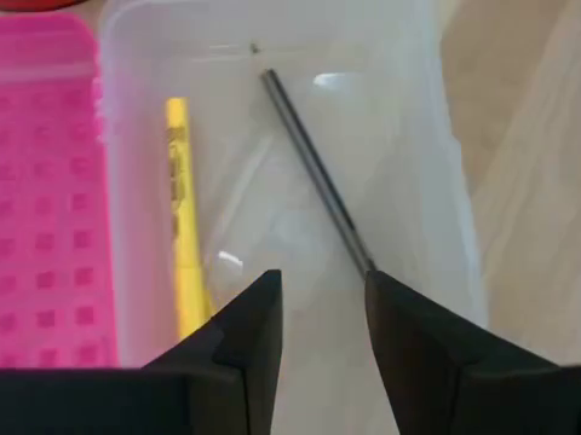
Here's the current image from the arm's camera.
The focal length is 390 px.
Does the TCP fall short of the yellow marker seen at (194,303) after 9.3 centimetres along its heading?
a: Yes b: No
Answer:
b: No
Tell me how to nudge the arm so it's aiming right at the yellow marker seen at (194,303).
a: 4.9 centimetres right, 3.0 centimetres down b: 4.9 centimetres left, 3.0 centimetres down c: 4.9 centimetres right, 3.0 centimetres up d: 4.9 centimetres left, 3.0 centimetres up
Answer:
b: 4.9 centimetres left, 3.0 centimetres down
